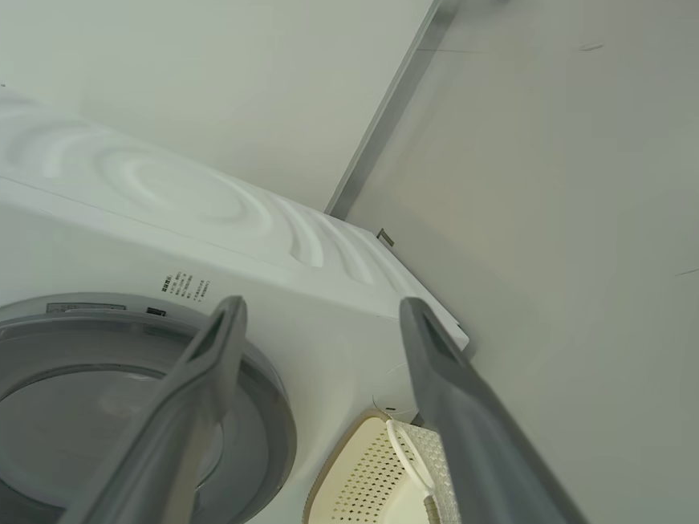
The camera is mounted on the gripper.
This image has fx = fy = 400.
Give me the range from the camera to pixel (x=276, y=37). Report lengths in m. about 0.892 m
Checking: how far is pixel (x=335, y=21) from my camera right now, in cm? about 91.8 cm
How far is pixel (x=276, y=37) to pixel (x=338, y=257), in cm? about 55.6 cm
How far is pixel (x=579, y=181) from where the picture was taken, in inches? about 23.2 in
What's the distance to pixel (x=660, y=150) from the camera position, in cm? about 51.0 cm
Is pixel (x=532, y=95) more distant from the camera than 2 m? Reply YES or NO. NO
